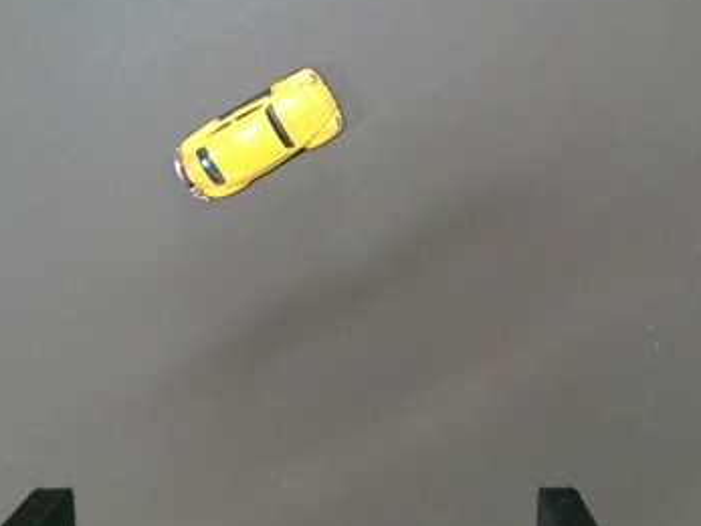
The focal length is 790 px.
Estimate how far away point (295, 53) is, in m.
0.506
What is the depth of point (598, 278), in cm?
55.3
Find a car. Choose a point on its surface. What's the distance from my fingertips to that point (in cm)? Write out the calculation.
Where the fingertips would meet: at (308, 501), depth ≈ 16.4 cm
Car: at (245, 144), depth ≈ 48.5 cm
Forward = object depth - fingertip depth = 48.5 - 16.4 = 32.1 cm
Right of the fingertips ≈ -5.9 cm
Down from the fingertips ≈ -10.0 cm
Distance = √(forward² + right² + down²) = √(32.1² + (-5.9)² + (-10.0)²) = 34.1 cm
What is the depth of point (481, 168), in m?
0.530
